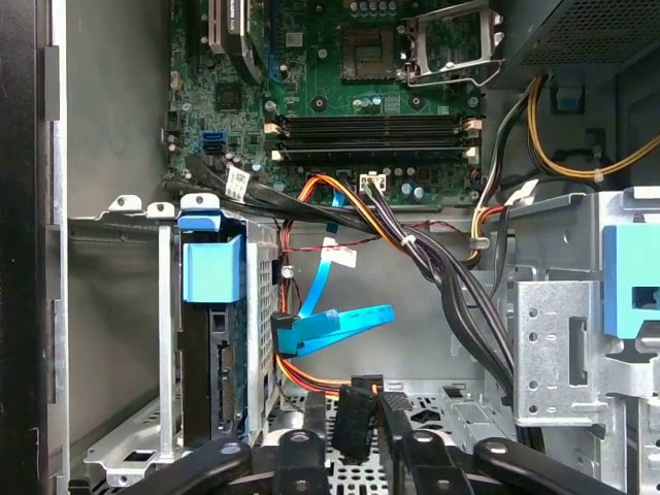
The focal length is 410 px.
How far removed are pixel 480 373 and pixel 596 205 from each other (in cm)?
19.9

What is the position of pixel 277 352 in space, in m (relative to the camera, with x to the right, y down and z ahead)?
(-0.029, 0.059, 0.242)

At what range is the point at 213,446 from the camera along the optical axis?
10.6 cm

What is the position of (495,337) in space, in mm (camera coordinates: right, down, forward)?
(88, 45, 215)

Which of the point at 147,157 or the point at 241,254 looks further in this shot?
the point at 147,157

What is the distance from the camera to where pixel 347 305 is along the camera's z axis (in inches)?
13.22

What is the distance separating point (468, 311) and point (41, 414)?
20.3 centimetres

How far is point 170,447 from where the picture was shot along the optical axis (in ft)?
0.602

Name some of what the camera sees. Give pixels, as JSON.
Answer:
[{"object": "black cable plug", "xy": [356, 423]}]

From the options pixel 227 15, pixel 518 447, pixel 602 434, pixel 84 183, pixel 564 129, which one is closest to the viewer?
pixel 518 447

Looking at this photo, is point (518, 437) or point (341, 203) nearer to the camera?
point (518, 437)

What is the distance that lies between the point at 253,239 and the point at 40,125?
100 mm

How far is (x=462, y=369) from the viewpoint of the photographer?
0.330 m

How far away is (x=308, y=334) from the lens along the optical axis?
0.239 metres

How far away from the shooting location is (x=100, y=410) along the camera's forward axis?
0.743 ft

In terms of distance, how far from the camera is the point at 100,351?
23.4 centimetres

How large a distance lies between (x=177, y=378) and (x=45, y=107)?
0.131m

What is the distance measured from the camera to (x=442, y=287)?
23.5 cm
